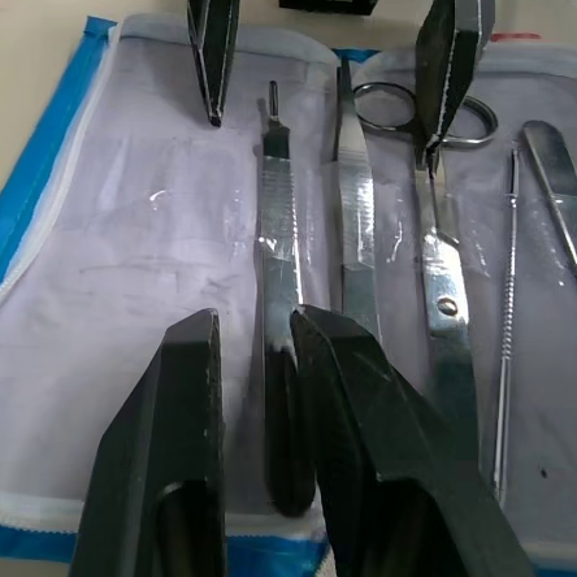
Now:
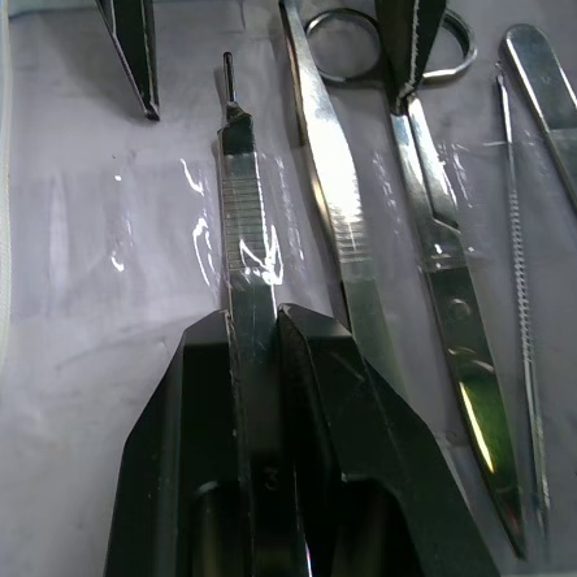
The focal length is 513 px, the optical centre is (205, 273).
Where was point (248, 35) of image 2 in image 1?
[307, 87]
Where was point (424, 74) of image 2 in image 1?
[449, 132]
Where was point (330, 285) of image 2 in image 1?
[332, 266]
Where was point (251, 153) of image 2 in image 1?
[287, 160]
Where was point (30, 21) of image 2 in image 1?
[135, 42]
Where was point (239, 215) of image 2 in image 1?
[267, 198]
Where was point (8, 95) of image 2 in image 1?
[106, 83]
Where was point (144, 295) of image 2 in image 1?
[171, 236]
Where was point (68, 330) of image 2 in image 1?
[98, 246]
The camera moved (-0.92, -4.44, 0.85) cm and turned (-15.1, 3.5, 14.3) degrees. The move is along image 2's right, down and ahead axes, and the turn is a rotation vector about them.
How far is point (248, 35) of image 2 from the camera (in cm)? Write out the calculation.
Match in image 1: (307, 87)
Lens distortion: small
Without the rotation = (307, 87) rotated by (15.1, -3.5, -14.3) degrees = (214, -103)
Shift in y = -103 - 35 = -138 px
Pixels from centre = -103 - 273 = -376 px
Depth = (focal length * move down - pixels from centre * move ahead) / shift = (513 * (-4.44) - (-376) * 0.85) / (-138) = (-2277.72 - (-319.6)) / (-138) = -1958.12 / (-138) = 14.2 cm
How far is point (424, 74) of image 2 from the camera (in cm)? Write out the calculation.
Match in image 1: (449, 132)
Lens distortion: small
Without the rotation = (449, 132) rotated by (15.1, -3.5, -14.3) degrees = (377, -83)
Shift in y = -83 - 74 = -157 px
Pixels from centre = -83 - 273 = -356 px
Depth = (focal length * move down - pixels from centre * move ahead) / shift = (513 * (-4.44) - (-356) * 0.85) / (-157) = (-2277.72 - (-302.6)) / (-157) = -1975.12 / (-157) = 12.6 cm
